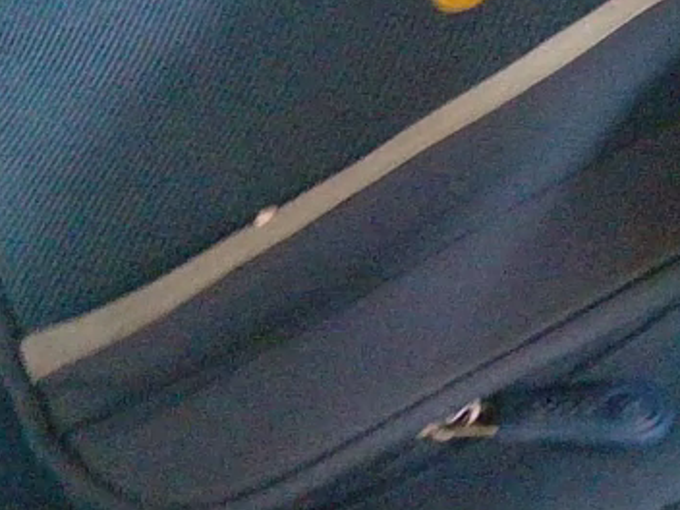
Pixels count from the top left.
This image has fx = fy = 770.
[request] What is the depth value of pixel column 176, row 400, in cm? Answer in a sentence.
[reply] The camera is 15.7 centimeters from pixel column 176, row 400.
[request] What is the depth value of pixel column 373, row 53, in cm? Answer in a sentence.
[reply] The camera is 16.5 centimeters from pixel column 373, row 53.
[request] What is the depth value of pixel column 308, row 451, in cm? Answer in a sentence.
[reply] The camera is 14.1 centimeters from pixel column 308, row 451.
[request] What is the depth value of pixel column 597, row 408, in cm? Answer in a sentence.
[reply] The camera is 12.4 centimeters from pixel column 597, row 408.
